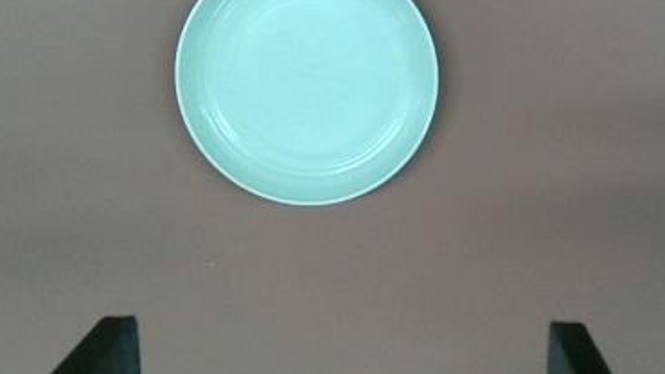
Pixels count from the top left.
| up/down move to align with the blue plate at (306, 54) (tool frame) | up: 38 mm |
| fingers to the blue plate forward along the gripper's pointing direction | 386 mm |
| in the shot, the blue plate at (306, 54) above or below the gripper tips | above |
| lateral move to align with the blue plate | left: 56 mm |
